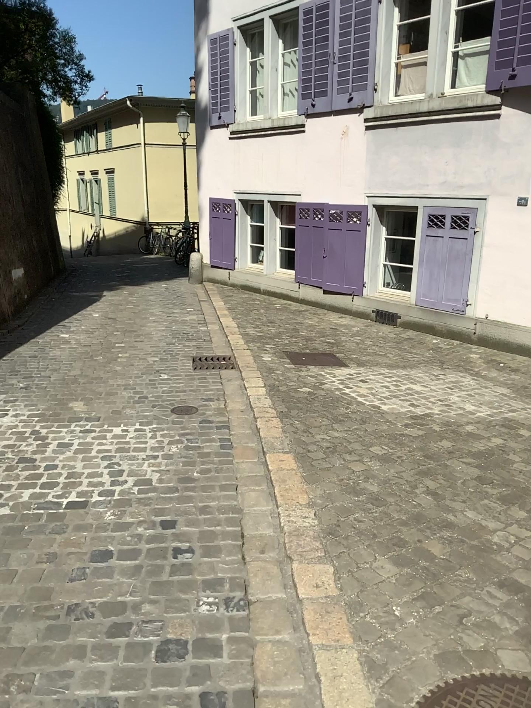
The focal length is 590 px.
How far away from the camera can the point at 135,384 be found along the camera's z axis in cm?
467

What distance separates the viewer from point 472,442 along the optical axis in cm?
360

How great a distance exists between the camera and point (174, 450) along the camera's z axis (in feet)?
10.9

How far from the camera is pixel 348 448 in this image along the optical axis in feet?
11.0

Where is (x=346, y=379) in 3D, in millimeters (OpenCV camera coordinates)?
(646, 221, 4824)

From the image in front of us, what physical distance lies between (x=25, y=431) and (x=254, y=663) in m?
2.30

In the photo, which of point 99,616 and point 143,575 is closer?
point 99,616

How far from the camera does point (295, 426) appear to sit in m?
3.67

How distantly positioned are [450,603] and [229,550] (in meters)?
0.85

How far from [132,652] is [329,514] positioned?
3.50 ft

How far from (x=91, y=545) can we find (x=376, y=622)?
115cm

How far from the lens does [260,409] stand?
4.02m

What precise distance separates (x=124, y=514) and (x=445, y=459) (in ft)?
5.84

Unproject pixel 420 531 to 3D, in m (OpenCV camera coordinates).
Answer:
(0.66, 0.77, 2.53)

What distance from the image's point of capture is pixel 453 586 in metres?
2.16

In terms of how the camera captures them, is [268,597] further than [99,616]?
Yes

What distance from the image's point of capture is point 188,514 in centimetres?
262

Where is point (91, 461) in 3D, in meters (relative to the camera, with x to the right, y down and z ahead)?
(-0.93, 0.59, 3.14)

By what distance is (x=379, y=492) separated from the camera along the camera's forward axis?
2838mm

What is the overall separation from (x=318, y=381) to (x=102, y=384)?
170 cm
